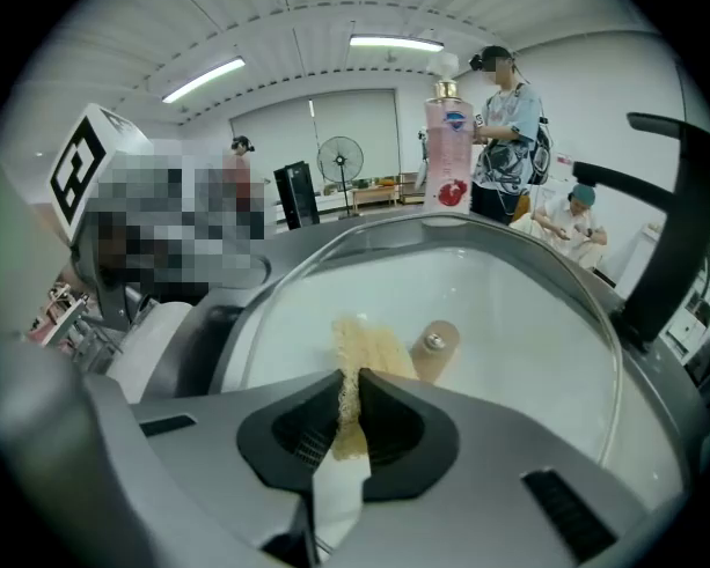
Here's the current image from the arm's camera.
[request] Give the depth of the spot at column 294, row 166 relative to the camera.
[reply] around 1.866 m
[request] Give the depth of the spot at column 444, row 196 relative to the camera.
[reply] around 0.217 m
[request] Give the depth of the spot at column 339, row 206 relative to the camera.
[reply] around 3.867 m
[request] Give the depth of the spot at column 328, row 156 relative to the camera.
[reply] around 2.622 m
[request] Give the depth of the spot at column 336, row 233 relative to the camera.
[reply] around 0.299 m
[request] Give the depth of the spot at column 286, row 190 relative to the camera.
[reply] around 2.175 m
